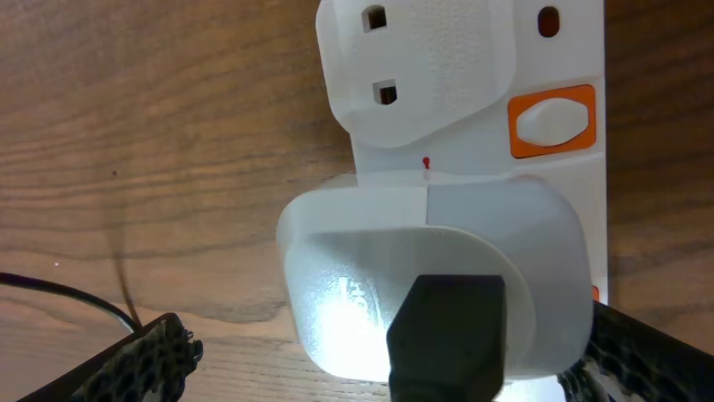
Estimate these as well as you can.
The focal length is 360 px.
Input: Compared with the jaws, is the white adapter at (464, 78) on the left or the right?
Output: It's right for the white adapter at (464, 78).
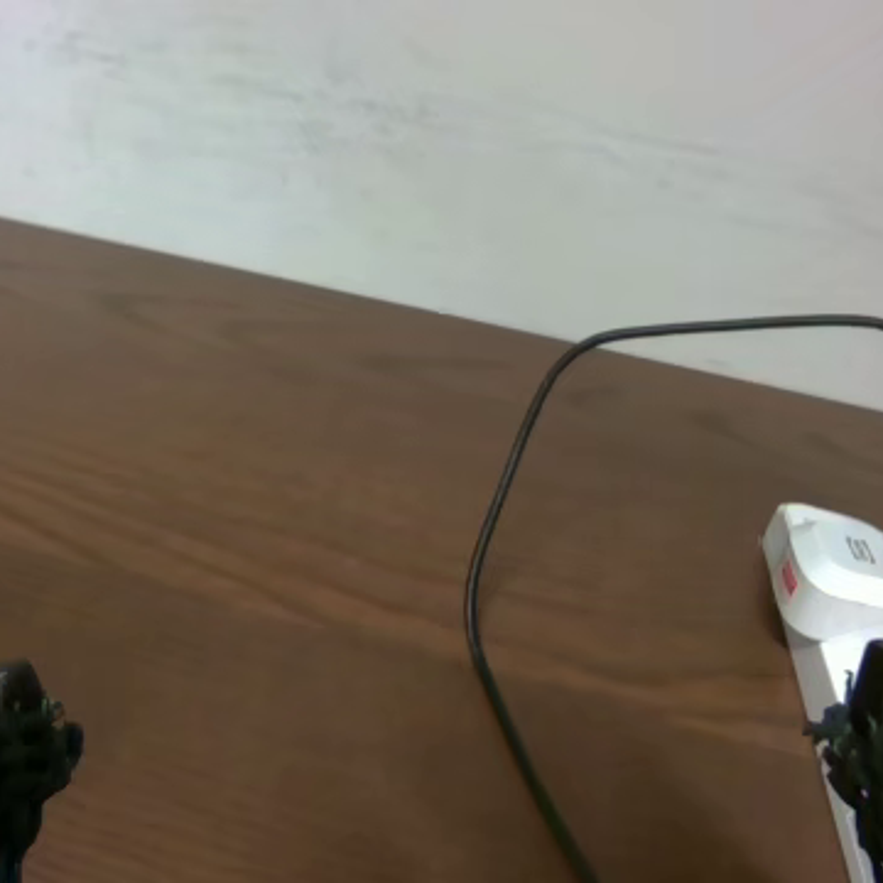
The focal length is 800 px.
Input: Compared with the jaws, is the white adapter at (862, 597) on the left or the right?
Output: It's right for the white adapter at (862, 597).
